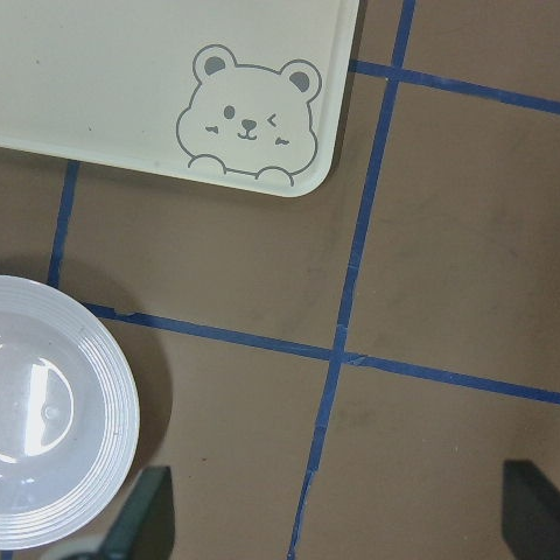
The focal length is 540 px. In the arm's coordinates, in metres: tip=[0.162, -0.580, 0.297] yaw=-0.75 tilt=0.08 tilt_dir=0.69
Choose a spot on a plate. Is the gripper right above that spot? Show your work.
Plate: pixel (28, 401)
Where the gripper would land: (306, 343)
Gap right in the image ≈ -0.234 m
Gap up in the image ≈ -0.043 m
Image right, in the arm's axes = (cos(yaw), sin(yaw)) = (cos(-0.75), sin(-0.75)) = (0.732, -0.682)
Image up, in the arm's axes = (-sin(yaw), cos(yaw)) = (0.682, 0.732)
Move = gap right × image right + gap up × image up = -0.234 × (0.732, -0.682) + (-0.043) × (0.682, 0.732) = (-0.201, 0.128) m
Goal = tip + move = (0.162, -0.580) + (-0.201, 0.128) = (-0.039, -0.452) m
Length of the move = √((-0.201)² + 0.128²) = 0.238 m
Lined up (within 0.02 m)? 0.238 ≥ 0.02, so no
